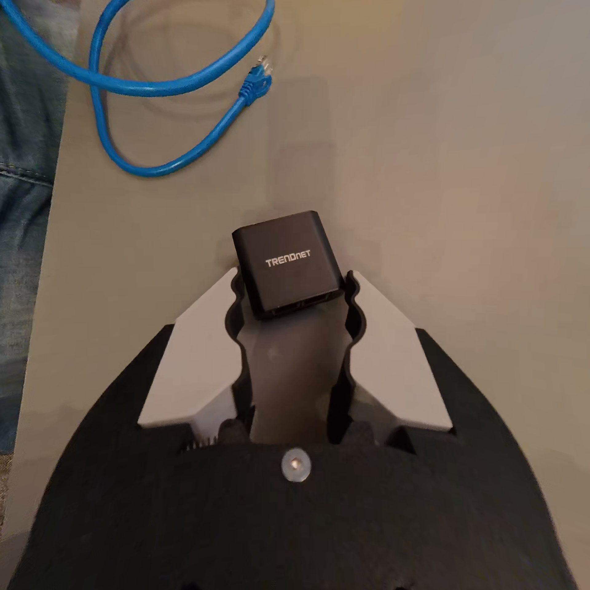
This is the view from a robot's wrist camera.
Operator: From the camera, how far is point (361, 319)?
Robot: 97 millimeters
Operator: From the camera, how far is the small black switch near (287, 255)?
Robot: 137 millimeters
Operator: From the camera, how far is point (179, 144)?
Robot: 187 millimeters
Operator: From the camera, how far is point (5, 200)?
Robot: 217 millimeters
Operator: From the camera, how far is point (68, 324)?
Robot: 156 millimeters
